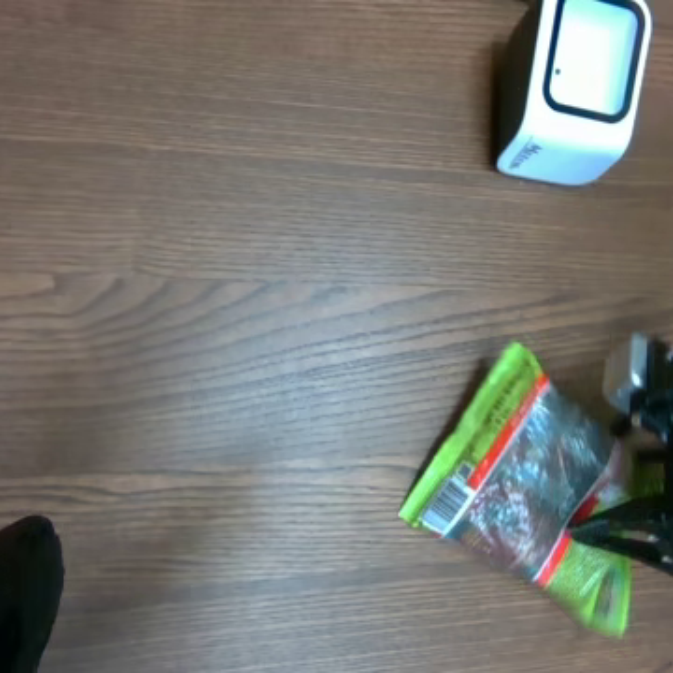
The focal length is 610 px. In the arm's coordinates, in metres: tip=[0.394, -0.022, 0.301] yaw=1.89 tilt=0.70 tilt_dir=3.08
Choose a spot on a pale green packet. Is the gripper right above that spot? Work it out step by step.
Pale green packet: at (526, 460)
Going straight down, the gripper lands at: (228, 475)
Error right in the image ≈ 0.192 m
Error up in the image ≈ 0.010 m
Image right, in the arm's axes = (cos(yaw), sin(yaw)) = (cos(1.89), sin(1.89)) = (-0.314, 0.949)
Image up, in the arm's axes = (-sin(yaw), cos(yaw)) = (-0.949, -0.314)
Move = error right × image right + error up × image up = 0.192 × (-0.314, 0.949) + 0.010 × (-0.949, -0.314) = (-0.070, 0.179) m
New position = tip + move = (0.394, -0.022) + (-0.070, 0.179) = (0.324, 0.157) m
Length of the move = √((-0.070)² + 0.179²) = 0.192 m
Lined up (within 0.02 m)? 0.192 ≥ 0.02, so no
